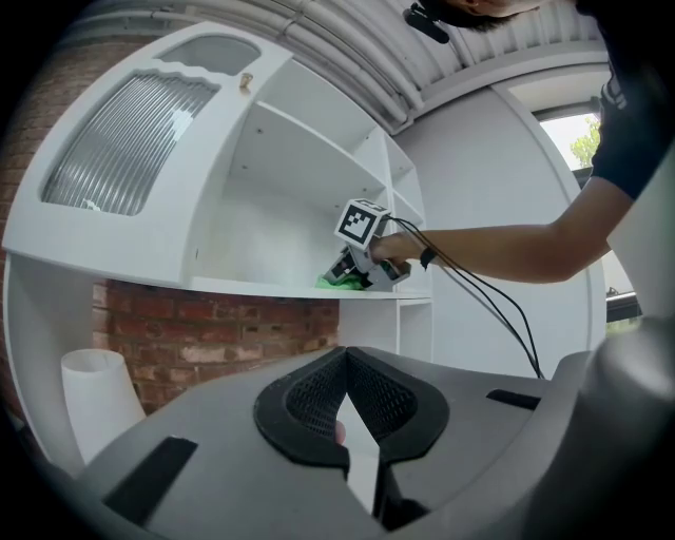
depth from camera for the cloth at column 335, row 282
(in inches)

About 12.4 in.

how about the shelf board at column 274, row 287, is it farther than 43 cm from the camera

No.

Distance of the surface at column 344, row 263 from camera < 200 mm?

No.

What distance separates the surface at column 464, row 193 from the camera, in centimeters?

About 79.7 cm.

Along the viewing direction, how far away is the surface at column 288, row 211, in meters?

About 0.475 m.

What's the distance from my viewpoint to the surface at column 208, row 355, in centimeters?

About 32.9 cm.

